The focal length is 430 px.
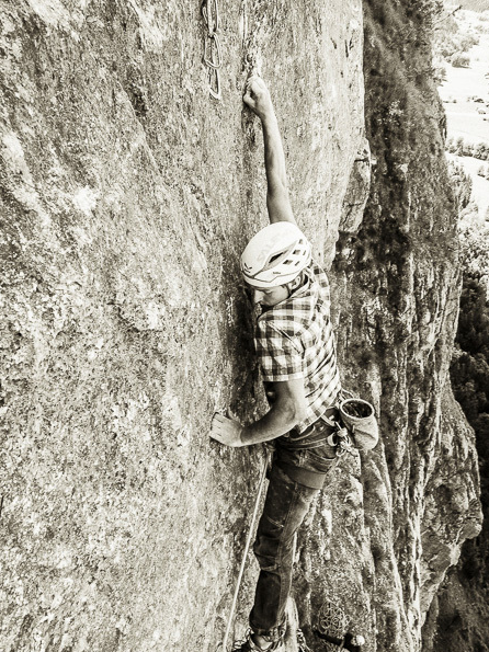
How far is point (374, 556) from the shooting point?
10859 mm

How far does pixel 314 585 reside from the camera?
8392 millimetres

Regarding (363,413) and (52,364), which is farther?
(363,413)

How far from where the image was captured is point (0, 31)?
1.84m

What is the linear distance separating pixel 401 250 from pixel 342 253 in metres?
2.13

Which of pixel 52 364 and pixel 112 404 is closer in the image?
pixel 52 364

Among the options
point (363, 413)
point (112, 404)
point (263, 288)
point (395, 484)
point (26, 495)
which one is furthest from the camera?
point (395, 484)

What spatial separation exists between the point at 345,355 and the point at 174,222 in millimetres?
9576

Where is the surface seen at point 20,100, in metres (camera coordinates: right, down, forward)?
(-1.01, -1.01, 1.94)

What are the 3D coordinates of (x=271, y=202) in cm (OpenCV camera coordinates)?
(26, -120, 427)

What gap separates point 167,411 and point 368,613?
8646mm

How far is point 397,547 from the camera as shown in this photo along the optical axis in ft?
44.0

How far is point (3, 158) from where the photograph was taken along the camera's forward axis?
1883mm

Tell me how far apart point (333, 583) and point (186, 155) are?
8.67 metres

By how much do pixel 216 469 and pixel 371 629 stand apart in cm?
796

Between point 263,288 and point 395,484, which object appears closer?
point 263,288

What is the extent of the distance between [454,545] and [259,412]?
57.7ft

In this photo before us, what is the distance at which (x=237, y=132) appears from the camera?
13.5 ft

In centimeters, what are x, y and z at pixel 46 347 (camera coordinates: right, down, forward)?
(-98, 11, 209)

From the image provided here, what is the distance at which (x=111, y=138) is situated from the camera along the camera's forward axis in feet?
8.22

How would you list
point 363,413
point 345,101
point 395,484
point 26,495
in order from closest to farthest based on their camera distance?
point 26,495 < point 363,413 < point 345,101 < point 395,484

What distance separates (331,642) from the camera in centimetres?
814

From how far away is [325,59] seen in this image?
23.9 ft
